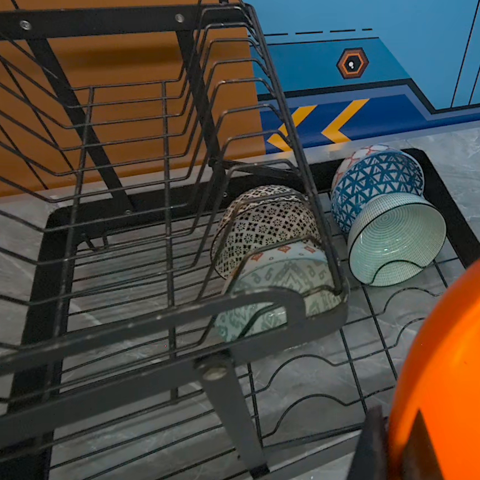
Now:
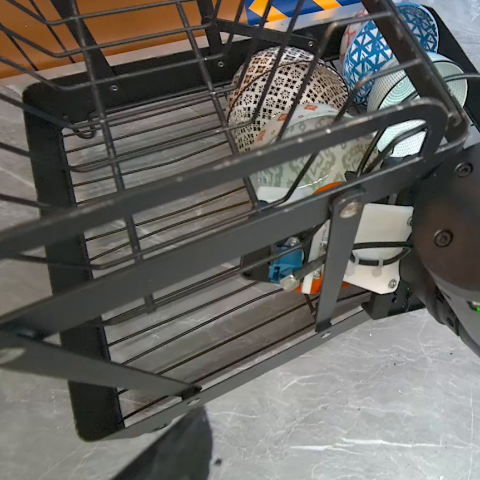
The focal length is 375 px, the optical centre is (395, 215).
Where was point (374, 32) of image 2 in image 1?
[355, 171]
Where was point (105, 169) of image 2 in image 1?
[103, 281]
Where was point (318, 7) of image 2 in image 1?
[329, 141]
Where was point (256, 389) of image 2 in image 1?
out of view
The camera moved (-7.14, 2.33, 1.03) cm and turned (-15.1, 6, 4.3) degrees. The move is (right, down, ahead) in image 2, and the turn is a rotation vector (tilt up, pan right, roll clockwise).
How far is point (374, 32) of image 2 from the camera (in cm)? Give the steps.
In image 1: (355, 171)
Lens distortion: small, but non-square pixels can throw off triangulation
Depth by eye ~ 36.7 cm
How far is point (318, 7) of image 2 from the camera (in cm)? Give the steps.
In image 1: (329, 141)
Lens distortion: small, but non-square pixels can throw off triangulation
Depth by eye ~ 53.5 cm
